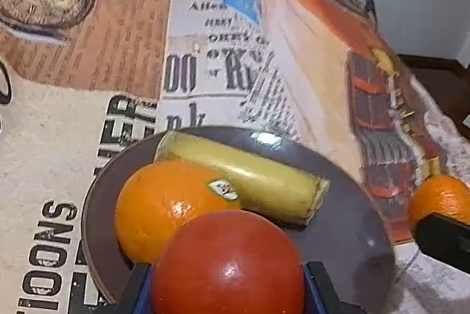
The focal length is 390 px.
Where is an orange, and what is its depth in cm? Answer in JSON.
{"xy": [165, 195], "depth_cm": 18.3}
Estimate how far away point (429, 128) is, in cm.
38.9
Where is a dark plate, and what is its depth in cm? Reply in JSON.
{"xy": [347, 238], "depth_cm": 24.9}
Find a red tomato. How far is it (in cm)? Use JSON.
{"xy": [228, 278], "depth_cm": 9.7}
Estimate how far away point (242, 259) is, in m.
0.100
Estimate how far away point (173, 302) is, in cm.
9.8
